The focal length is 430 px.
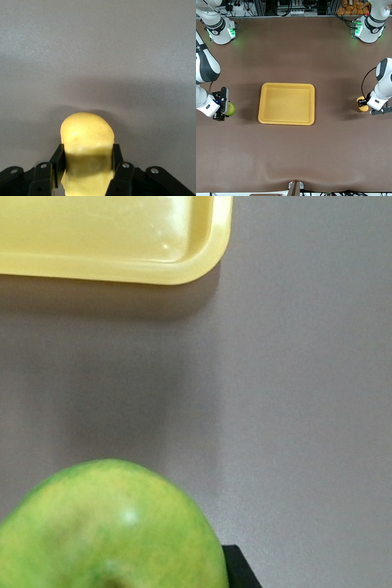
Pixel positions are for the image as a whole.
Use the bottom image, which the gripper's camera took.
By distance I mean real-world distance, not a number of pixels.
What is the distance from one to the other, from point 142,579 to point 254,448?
191mm

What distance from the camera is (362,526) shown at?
0.290 metres

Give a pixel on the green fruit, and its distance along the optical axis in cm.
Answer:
[108,568], 10.5 cm

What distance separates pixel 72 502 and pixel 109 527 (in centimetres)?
1.2

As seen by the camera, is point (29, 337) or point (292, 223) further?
point (292, 223)

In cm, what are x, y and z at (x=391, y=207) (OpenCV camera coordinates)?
(13.2, -12.5, 31.4)

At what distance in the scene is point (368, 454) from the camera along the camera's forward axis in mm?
295

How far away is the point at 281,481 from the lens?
0.289 m

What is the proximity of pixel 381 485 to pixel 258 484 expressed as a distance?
0.079 metres

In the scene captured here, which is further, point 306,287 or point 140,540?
point 306,287

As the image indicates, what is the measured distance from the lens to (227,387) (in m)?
0.292

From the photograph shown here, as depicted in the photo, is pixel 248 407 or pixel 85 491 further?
pixel 248 407

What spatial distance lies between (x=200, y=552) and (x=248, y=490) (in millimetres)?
176

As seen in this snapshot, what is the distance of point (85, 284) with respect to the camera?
0.291 m

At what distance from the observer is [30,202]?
0.288 metres

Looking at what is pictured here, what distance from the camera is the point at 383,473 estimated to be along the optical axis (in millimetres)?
294

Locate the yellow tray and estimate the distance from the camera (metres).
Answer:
[38, 202], 0.289 metres

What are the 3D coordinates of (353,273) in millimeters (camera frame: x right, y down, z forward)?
(105, -80, 307)

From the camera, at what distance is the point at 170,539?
0.111m
